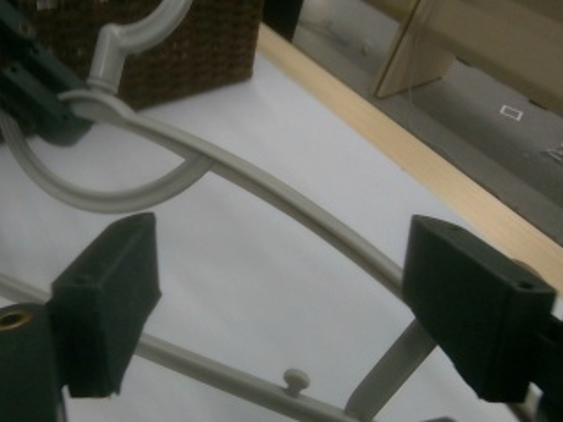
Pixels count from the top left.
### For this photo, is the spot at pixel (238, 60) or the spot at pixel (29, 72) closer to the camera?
The spot at pixel (29, 72)

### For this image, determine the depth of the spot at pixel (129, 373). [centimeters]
Roughly 22.5 centimeters

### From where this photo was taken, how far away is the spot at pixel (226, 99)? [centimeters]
Roughly 43.6 centimeters

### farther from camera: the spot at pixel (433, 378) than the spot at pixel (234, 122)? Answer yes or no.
No

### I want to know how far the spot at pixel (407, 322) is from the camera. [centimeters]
Roughly 29.7 centimeters

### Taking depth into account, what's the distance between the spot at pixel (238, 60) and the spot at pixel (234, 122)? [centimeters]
Roughly 8.2 centimeters

